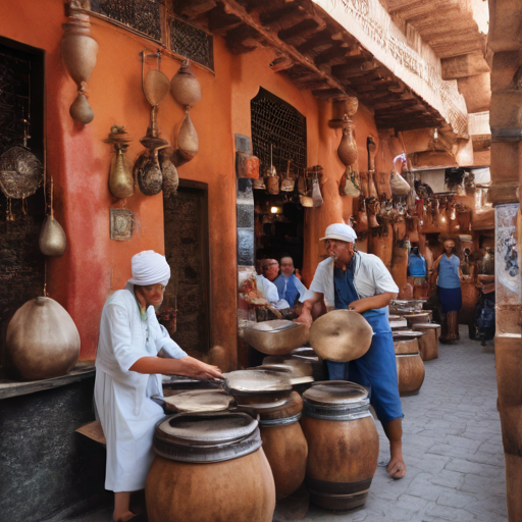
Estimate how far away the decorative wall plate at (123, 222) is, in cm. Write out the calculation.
Edge pixels: (121, 208), (121, 240)
Physical size ≈ 26.7 cm
Size in the image = 240 - 208 = 32 px
Focal length ≈ 510 px
Distance from the camera = focal length * physical size / size in the image = 510 * 26.7 / 32 = 425.5 cm
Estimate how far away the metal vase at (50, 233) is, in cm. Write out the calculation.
Edge pixels: (51, 214), (51, 256)
Physical size ≈ 30.0 cm
Size in the image = 256 - 214 = 42 px
Distance from the camera = focal length * physical size / size in the image = 510 * 30.0 / 42 = 364.3 cm
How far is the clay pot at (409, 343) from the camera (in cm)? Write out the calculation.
Edge pixels: (392, 333), (423, 333)
Physical size ≈ 36.9 cm
Size in the image = 423 - 392 = 31 px
Distance from the camera = focal length * physical size / size in the image = 510 * 36.9 / 31 = 607.1 cm
